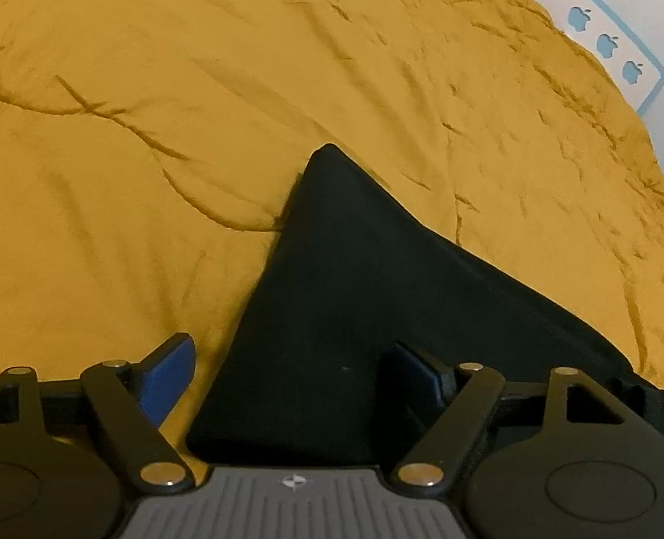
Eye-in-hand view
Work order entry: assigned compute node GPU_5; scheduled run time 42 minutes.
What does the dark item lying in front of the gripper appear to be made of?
Soft fabric
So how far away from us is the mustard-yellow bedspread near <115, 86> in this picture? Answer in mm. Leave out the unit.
189
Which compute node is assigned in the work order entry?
GPU_5
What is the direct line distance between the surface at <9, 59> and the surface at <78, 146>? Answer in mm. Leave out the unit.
71
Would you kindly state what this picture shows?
A robotic gripper is positioned over a piece of black fabric lying on a wrinkled mustard-yellow cover, with part of a white and blue surface bearing apple shapes in the upper right corner.
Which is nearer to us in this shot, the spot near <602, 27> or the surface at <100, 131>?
surface at <100, 131>
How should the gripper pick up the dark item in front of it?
It should pinch a raised fold of the cloth gently and lift it slowly, without catching the cover beneath.
